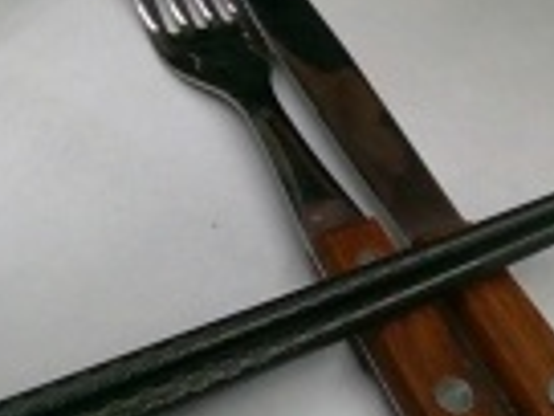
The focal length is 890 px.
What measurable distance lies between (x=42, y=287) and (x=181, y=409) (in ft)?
0.109

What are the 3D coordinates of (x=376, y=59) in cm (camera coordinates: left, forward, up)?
(-2.3, 20.1, 3.4)

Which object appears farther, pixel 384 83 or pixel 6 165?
pixel 384 83

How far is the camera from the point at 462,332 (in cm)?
14.7

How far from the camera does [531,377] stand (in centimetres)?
14.0

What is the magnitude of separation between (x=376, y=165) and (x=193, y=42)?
0.169 feet

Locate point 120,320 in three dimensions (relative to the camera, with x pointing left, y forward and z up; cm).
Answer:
(2.6, 15.2, -1.9)

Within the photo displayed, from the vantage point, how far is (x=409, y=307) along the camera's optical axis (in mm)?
146

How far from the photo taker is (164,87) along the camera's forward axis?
7.39 inches

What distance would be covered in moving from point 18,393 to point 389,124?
0.089 m

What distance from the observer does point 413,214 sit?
0.537 ft

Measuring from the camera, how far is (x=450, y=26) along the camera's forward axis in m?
0.211

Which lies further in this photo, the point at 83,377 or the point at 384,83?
the point at 384,83

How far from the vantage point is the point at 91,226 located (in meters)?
0.164

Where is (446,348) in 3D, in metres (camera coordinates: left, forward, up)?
(-0.027, 0.142, -0.023)

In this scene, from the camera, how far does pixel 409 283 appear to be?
0.146 meters

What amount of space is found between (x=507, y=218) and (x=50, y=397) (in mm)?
81

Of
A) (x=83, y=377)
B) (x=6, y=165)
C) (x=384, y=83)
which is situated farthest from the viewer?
(x=384, y=83)

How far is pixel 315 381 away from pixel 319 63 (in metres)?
0.072

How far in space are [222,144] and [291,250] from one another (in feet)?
0.095

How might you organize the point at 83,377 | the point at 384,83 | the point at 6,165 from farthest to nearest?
1. the point at 384,83
2. the point at 6,165
3. the point at 83,377

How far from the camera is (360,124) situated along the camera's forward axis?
0.583ft
